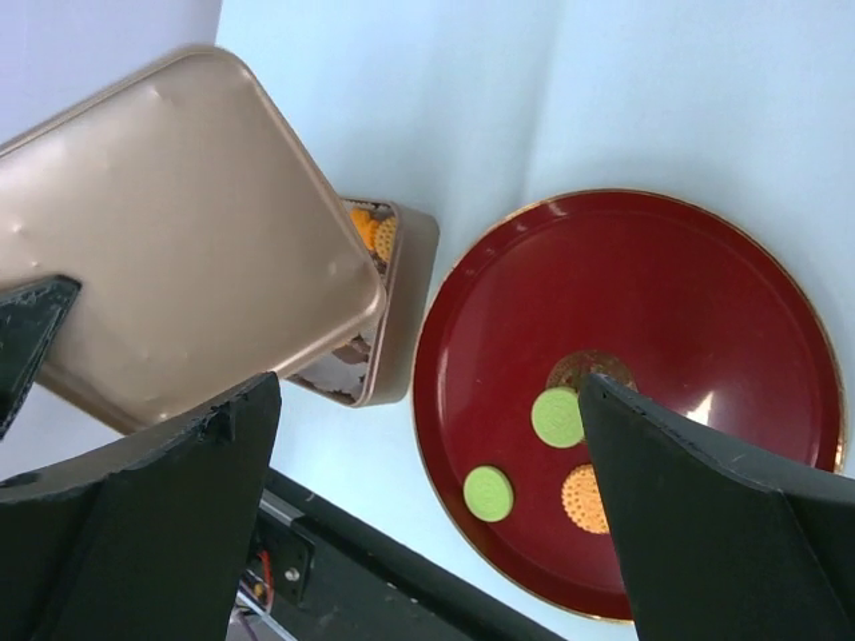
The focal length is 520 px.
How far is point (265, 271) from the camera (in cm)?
29.6
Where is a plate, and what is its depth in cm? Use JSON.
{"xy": [633, 286], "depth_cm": 37.4}
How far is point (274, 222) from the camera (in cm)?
28.3
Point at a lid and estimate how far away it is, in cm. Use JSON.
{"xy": [174, 194], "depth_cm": 26.0}
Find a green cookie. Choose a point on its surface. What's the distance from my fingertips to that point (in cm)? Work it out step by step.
Where the fingertips would meet: at (429, 383), depth ≈ 14.9 cm
Green cookie: at (556, 419), depth ≈ 39.5 cm
Forward = object depth - fingertip depth = 39.5 - 14.9 = 24.6 cm
Right of the fingertips ≈ 9.4 cm
Down from the fingertips ≈ 5.6 cm
Total distance = √(forward² + right² + down²) = √(24.6² + 9.4² + 5.6²) = 26.9 cm
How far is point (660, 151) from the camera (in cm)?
37.1
